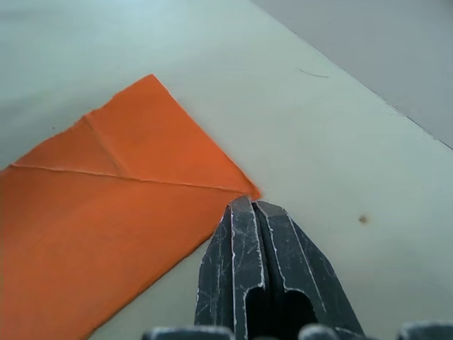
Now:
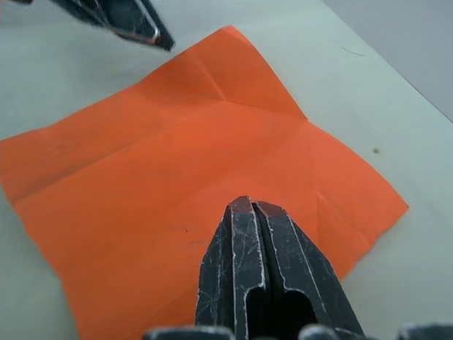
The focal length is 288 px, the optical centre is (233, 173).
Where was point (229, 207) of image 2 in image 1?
on the gripper
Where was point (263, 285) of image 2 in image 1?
on the gripper
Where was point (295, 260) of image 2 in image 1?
on the gripper
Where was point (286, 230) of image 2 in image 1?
on the gripper
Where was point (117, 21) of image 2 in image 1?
out of view
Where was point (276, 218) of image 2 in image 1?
on the gripper
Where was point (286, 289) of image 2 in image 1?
on the gripper
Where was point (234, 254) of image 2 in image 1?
on the gripper
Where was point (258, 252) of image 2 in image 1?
on the gripper
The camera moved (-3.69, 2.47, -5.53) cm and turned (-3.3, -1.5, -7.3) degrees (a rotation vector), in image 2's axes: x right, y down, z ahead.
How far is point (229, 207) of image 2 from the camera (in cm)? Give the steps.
Same point in image 1: it moves with the camera, so can't triangulate
Depth by eye ~ 8.3 cm
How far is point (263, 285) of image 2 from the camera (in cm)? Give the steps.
Same point in image 1: it moves with the camera, so can't triangulate
Depth by eye ~ 5.9 cm
